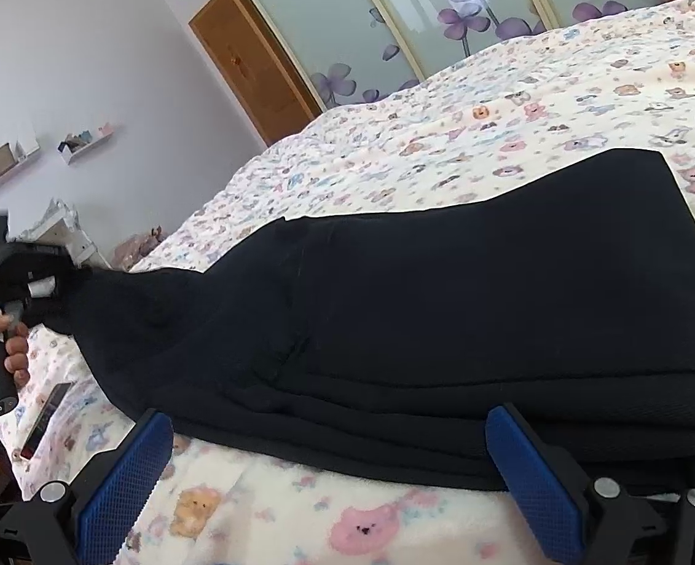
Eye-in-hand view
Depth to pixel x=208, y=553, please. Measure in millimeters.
Around 124 millimeters.

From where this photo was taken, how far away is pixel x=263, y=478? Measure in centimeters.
It's 15.5 centimeters away.

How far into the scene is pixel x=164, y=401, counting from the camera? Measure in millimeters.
222 millimeters or so.

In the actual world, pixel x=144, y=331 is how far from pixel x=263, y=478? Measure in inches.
About 7.5 inches apart.

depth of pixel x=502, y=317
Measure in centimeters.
About 14.7 centimeters.

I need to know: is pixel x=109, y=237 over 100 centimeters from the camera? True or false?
true

